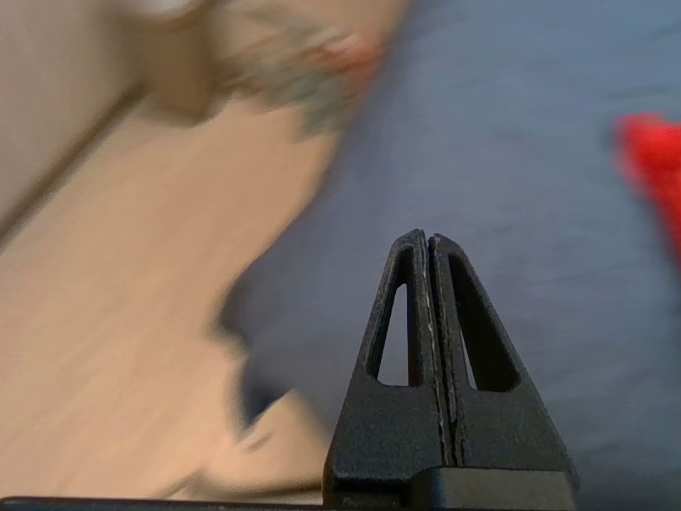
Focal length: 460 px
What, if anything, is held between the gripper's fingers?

Nothing is visibly held between the gripper's fingers.

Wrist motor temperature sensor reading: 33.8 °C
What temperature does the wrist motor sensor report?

The wrist motor sensor reports a temperature of 33.8 °C.

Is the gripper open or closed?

The gripper is closed.

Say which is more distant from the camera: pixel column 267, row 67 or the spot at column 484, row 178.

pixel column 267, row 67

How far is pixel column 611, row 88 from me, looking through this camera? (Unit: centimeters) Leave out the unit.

51.4

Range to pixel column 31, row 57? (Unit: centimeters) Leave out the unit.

90.7

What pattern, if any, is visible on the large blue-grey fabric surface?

None; it appears plain

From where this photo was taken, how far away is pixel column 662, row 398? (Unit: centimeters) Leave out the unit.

34.6

